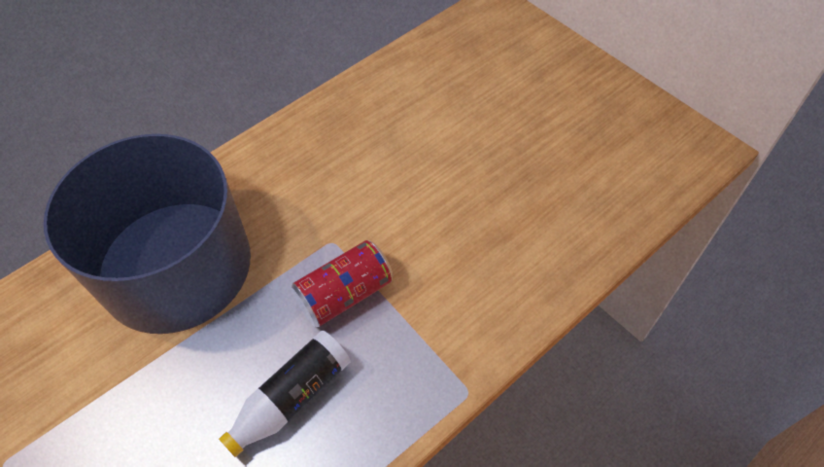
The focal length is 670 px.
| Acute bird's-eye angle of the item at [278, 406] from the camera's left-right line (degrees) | 47 degrees |
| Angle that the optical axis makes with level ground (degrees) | 57 degrees |
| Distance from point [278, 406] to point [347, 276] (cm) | 18.0 cm |
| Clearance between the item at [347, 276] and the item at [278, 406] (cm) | 1.1 cm |
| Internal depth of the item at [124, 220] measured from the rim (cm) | 14.7 cm |
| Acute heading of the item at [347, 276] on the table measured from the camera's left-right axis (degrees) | 35 degrees |
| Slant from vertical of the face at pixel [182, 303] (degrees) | 2 degrees |
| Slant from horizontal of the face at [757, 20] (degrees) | 90 degrees |
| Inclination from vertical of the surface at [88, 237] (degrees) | 1 degree |
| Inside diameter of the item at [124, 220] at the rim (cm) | 21.1 cm |
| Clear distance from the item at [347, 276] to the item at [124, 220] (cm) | 7.8 cm |
